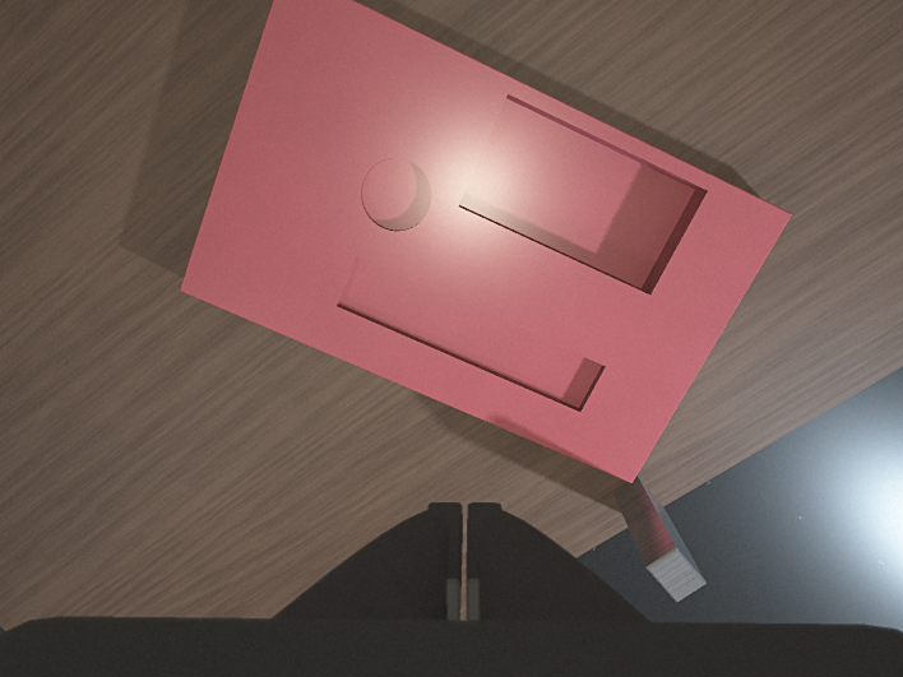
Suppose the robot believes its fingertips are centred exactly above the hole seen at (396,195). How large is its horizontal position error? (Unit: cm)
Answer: 7 cm
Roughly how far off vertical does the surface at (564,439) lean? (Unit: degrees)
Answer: 90°
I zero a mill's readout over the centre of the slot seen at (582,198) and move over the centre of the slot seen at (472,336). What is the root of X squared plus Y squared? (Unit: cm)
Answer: 7 cm
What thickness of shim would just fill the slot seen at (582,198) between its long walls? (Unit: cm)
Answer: 5 cm
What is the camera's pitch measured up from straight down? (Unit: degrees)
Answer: 16°
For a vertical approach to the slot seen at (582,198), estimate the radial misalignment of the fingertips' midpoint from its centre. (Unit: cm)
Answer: 7 cm
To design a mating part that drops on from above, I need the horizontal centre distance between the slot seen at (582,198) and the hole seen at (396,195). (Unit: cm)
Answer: 8 cm
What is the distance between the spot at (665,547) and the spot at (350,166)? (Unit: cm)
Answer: 20 cm
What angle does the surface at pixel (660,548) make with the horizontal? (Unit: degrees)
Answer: 89°
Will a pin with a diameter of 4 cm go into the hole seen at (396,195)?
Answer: No
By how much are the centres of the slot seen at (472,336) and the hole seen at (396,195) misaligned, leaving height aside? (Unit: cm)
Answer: 7 cm
